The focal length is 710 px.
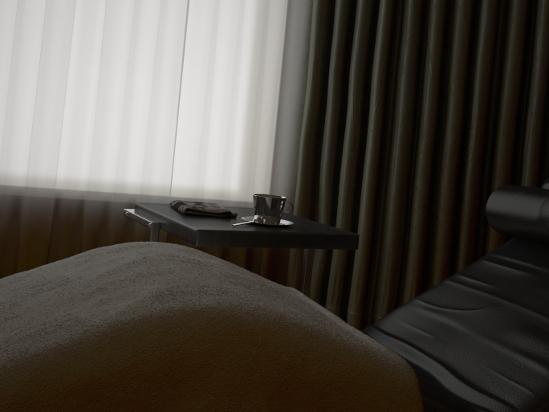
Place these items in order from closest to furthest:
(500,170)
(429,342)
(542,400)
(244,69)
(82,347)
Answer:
(82,347) < (542,400) < (429,342) < (500,170) < (244,69)

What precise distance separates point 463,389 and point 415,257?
1354 millimetres

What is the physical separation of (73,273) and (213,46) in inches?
65.8

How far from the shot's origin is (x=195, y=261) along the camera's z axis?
1.41m

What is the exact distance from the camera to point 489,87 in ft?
8.78

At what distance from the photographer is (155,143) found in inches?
111

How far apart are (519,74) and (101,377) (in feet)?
6.97

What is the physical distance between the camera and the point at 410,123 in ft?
9.03

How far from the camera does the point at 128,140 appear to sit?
2.79m

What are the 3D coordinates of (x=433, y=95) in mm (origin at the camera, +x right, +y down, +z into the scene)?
(605, -419, 2709)

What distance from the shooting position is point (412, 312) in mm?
1776

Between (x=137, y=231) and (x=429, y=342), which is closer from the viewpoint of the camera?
(x=429, y=342)

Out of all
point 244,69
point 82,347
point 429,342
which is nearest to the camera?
point 82,347

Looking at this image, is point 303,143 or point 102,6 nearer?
point 102,6

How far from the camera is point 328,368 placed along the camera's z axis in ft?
3.71

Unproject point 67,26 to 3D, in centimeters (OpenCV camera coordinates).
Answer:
(-80, -69, 265)

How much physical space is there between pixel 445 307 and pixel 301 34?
1611 mm

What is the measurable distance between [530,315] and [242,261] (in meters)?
1.58

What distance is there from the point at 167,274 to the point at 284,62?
1.86 metres

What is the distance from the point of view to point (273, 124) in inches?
119

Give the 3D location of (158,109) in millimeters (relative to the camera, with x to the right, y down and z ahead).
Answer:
(-467, -386, 2812)

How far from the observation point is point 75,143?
273 centimetres

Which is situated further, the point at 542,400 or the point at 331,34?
the point at 331,34
